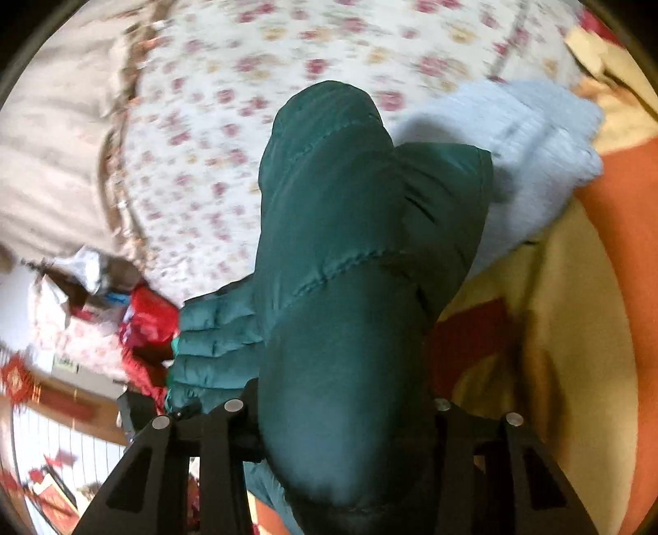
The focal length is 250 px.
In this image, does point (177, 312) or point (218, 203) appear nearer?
point (218, 203)

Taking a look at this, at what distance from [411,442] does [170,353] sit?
919 mm

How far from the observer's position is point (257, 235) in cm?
41.3

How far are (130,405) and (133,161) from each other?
0.501 m

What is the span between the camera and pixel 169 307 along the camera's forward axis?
2.592 ft

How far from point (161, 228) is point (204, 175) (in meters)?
0.266

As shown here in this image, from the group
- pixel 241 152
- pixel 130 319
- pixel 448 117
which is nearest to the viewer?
pixel 448 117

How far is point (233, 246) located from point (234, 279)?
0.284 ft

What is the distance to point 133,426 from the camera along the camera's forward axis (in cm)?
27.3

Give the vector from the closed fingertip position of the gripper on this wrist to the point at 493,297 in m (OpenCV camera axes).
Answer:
(0.109, -0.033, 0.019)

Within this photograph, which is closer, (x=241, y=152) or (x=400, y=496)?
(x=400, y=496)

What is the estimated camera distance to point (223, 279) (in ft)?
1.790

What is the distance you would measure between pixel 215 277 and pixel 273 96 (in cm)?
43.0

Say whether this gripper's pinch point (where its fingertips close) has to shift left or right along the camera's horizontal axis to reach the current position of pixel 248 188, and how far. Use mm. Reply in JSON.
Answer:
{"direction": "left", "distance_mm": 131}

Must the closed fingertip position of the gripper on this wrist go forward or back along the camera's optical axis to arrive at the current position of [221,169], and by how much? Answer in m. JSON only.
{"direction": "forward", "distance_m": 0.226}

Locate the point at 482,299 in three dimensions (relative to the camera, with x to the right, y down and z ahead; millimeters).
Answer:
(104, 5, 153)

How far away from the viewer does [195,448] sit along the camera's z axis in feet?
0.213

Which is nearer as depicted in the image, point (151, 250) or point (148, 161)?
point (148, 161)

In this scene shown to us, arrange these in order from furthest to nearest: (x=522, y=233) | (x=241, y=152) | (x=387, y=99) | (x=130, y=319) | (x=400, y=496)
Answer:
(x=130, y=319)
(x=241, y=152)
(x=387, y=99)
(x=522, y=233)
(x=400, y=496)

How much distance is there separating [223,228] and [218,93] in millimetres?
254

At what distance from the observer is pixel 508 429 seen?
0.198 feet

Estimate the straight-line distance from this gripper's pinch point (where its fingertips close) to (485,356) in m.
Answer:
0.095

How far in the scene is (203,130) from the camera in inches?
12.19

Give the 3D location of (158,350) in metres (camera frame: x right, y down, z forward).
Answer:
(-0.601, 0.204, 0.718)

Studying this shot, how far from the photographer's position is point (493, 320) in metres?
0.141

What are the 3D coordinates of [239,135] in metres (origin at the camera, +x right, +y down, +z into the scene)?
(-0.136, -0.231, 0.305)

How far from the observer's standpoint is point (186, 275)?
25.63 inches
